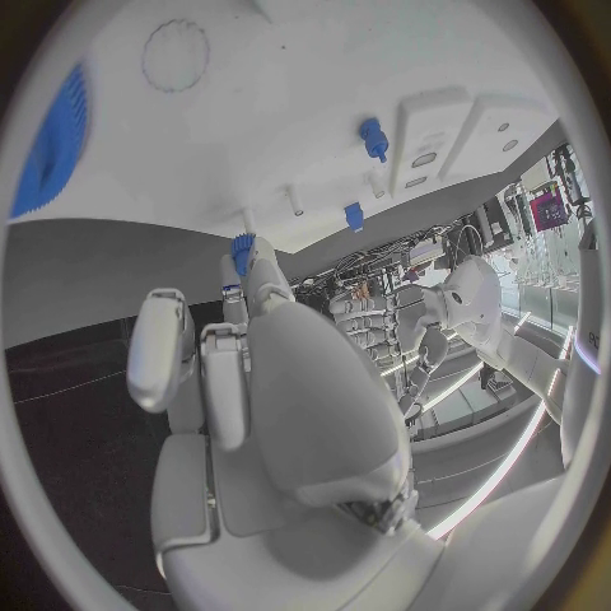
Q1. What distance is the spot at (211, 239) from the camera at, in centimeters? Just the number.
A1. 14.7

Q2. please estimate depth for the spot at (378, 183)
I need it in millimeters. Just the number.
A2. 128

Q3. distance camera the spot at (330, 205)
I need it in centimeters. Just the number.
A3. 16.3

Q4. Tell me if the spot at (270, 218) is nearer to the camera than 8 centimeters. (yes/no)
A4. No

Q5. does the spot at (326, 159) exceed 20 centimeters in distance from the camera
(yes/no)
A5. No

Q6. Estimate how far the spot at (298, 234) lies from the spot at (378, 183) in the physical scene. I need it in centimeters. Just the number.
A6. 11.1

